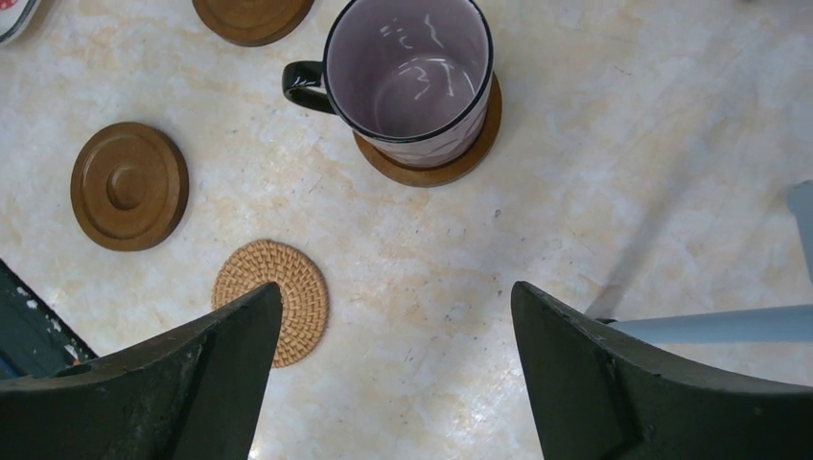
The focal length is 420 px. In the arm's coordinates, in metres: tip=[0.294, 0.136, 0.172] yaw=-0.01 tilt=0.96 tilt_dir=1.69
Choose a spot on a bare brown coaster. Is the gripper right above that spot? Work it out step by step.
Bare brown coaster: at (410, 176)
Spot straight below the gripper: (437, 277)
Gap right in the picture ≈ -0.018 m
Gap up in the picture ≈ 0.073 m
Picture right, in the arm's axes = (cos(yaw), sin(yaw)) = (cos(-0.01), sin(-0.01)) = (1.000, -0.010)
Picture up, in the arm's axes = (-sin(yaw), cos(yaw)) = (0.010, 1.000)
Move = gap right * picture right + gap up * picture up = -0.018 * (1.000, -0.010) + 0.073 * (0.010, 1.000) = (-0.017, 0.073) m
Goal = tip + move = (0.294, 0.136) + (-0.017, 0.073) = (0.277, 0.209) m
Length of the move = sqrt((-0.017)^2 + 0.073^2) = 0.075 m
Lined up (within 0.02 m)? 0.075 >= 0.02, so no
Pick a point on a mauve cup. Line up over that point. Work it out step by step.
Mauve cup: at (405, 67)
Spot straight below the gripper: (437, 277)
Gap right in the picture ≈ -0.019 m
Gap up in the picture ≈ 0.148 m
Picture right, in the arm's axes = (cos(yaw), sin(yaw)) = (cos(-0.01), sin(-0.01)) = (1.000, -0.010)
Picture up, in the arm's axes = (-sin(yaw), cos(yaw)) = (0.010, 1.000)
Move = gap right * picture right + gap up * picture up = -0.019 * (1.000, -0.010) + 0.148 * (0.010, 1.000) = (-0.018, 0.148) m
Goal = tip + move = (0.294, 0.136) + (-0.018, 0.148) = (0.276, 0.284) m
Length of the move = sqrt((-0.018)^2 + 0.148^2) = 0.149 m
Lined up to begin with (within 0.02 m)? 0.149 >= 0.02, so no
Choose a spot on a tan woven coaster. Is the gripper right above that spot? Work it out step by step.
Tan woven coaster: at (267, 263)
Spot straight below the gripper: (437, 277)
Gap right in the picture ≈ -0.133 m
Gap up in the picture ≈ 0.011 m
Picture right, in the arm's axes = (cos(yaw), sin(yaw)) = (cos(-0.01), sin(-0.01)) = (1.000, -0.010)
Picture up, in the arm's axes = (-sin(yaw), cos(yaw)) = (0.010, 1.000)
Move = gap right * picture right + gap up * picture up = -0.133 * (1.000, -0.010) + 0.011 * (0.010, 1.000) = (-0.133, 0.012) m
Goal = tip + move = (0.294, 0.136) + (-0.133, 0.012) = (0.161, 0.148) m
Length of the move = sqrt((-0.133)^2 + 0.012^2) = 0.134 m
Lined up (within 0.02 m)? 0.134 >= 0.02, so no
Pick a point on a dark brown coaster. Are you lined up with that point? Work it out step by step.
Dark brown coaster: at (130, 176)
Spot straight below the gripper: (437, 277)
Gap right in the picture ≈ -0.259 m
Gap up in the picture ≈ 0.083 m
Picture right, in the arm's axes = (cos(yaw), sin(yaw)) = (cos(-0.01), sin(-0.01)) = (1.000, -0.010)
Picture up, in the arm's axes = (-sin(yaw), cos(yaw)) = (0.010, 1.000)
Move = gap right * picture right + gap up * picture up = -0.259 * (1.000, -0.010) + 0.083 * (0.010, 1.000) = (-0.258, 0.086) m
Goal = tip + move = (0.294, 0.136) + (-0.258, 0.086) = (0.036, 0.222) m
Length of the move = sqrt((-0.258)^2 + 0.086^2) = 0.272 m
Lined up (within 0.02 m)? 0.272 >= 0.02, so no
